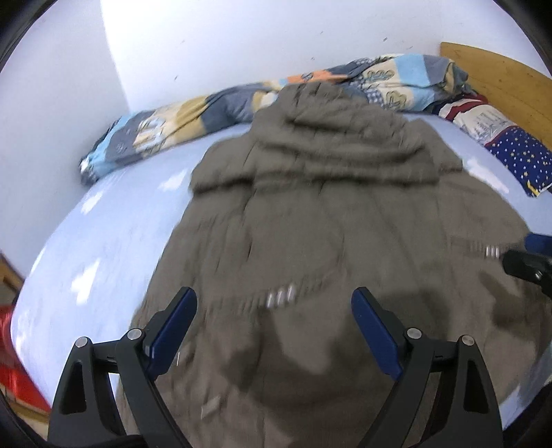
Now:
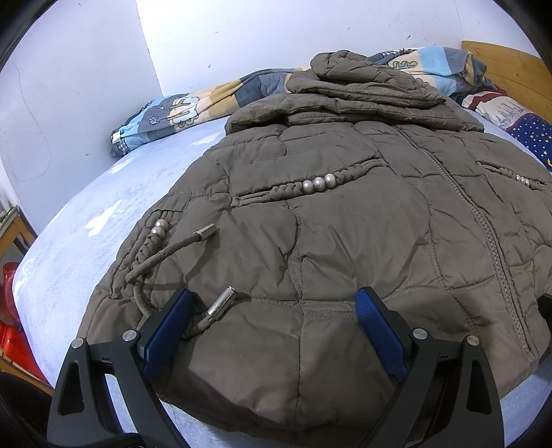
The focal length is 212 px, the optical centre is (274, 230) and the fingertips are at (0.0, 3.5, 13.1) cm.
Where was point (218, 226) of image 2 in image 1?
[194, 348]
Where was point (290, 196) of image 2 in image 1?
[255, 312]
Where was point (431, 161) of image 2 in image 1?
[397, 254]
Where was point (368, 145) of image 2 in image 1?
[333, 238]
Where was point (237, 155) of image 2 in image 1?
[204, 249]
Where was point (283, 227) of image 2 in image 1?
[249, 345]
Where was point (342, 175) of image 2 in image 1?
[304, 286]
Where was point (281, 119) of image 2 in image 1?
[246, 181]
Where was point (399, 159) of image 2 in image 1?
[362, 261]
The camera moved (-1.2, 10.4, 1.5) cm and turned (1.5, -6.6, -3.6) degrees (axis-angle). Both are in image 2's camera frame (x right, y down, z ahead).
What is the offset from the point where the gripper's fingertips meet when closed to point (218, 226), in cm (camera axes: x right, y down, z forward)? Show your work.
Same point in image 1: (194, 348)
Lens distortion: too large to triangulate
Depth by eye ≈ 14.3 cm
Right of the camera = (x - centre x) * depth / focal length = (218 - 274) * 14.3 / 212 = -3.8 cm
Down from the camera = (y - centre y) * depth / focal length = (226 - 230) * 14.3 / 212 = -0.3 cm
From the fingertips = (right, down, depth) - fingertips = (-3.8, -0.3, 14.3) - (0.0, 3.5, 13.1) = (-3.8, -3.8, 1.2) cm
If I closed now, would that point be between the fingertips? no
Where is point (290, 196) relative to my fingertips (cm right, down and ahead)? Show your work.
Same point in image 1: (255, 312)
Lens distortion: small
Without the rotation = (255, 312) rotated by (-1.5, 6.6, 3.6) degrees = (274, 317)
Parallax in y = 317 - 196 = 121 px
Pixels from centre = 317 - 230 = 87 px
Depth = (focal length * move down - pixels from centre * move ahead) / parallax = (212 * 10.4 - 87 * 1.5) / 121 = (2204.8 - 130.5) / 121 = 2074.3 / 121 = 17.1 cm
Right of the camera = (x - centre x) * depth / focal length = (290 - 274) * 17.1 / 212 = 1.3 cm
Down from the camera = (y - centre y) * depth / focal length = (196 - 230) * 17.1 / 212 = -2.7 cm
From the fingertips = (right, down, depth) - fingertips = (1.3, -2.7, 17.1) - (0.0, 3.5, 13.1) = (1.3, -6.2, 4.0) cm
If I closed now, would that point be between the fingertips? no
